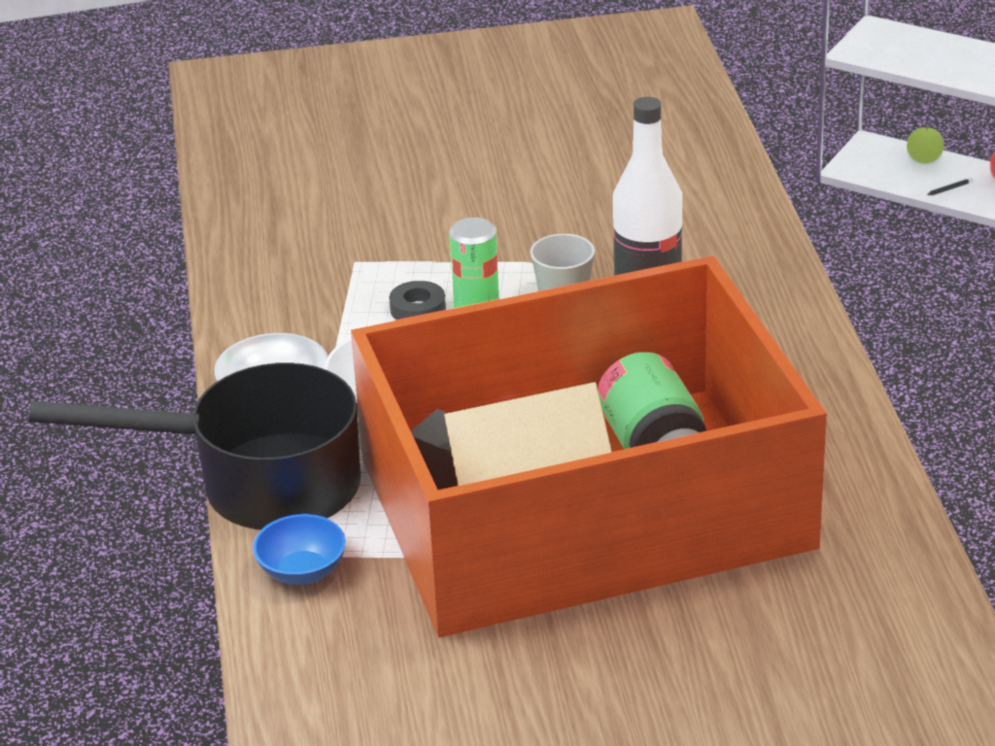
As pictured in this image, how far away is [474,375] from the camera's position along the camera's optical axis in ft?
8.148

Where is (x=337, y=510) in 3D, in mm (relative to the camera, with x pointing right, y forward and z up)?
(-166, 2446, -143)

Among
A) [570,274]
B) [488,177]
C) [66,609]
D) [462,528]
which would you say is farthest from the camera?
[66,609]

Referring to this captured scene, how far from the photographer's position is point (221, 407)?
249.8 centimetres

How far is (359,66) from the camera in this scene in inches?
127.69

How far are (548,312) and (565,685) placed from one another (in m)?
0.434

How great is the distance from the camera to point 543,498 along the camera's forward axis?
222.4 cm

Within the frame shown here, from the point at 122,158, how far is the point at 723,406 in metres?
2.353

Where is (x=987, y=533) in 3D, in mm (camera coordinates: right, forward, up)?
(749, 3591, -246)

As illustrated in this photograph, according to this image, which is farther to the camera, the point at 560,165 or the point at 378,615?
the point at 560,165

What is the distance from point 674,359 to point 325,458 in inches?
16.27

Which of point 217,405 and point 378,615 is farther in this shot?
point 217,405

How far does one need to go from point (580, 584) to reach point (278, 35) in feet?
9.630

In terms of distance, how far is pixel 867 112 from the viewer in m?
4.658

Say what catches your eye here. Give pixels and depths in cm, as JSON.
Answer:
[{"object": "pot", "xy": [256, 428], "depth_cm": 254.3}, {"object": "can", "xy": [473, 261], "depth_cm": 263.2}]

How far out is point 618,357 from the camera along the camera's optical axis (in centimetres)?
252.8

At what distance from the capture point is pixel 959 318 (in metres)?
4.064

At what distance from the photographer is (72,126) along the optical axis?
15.551 feet
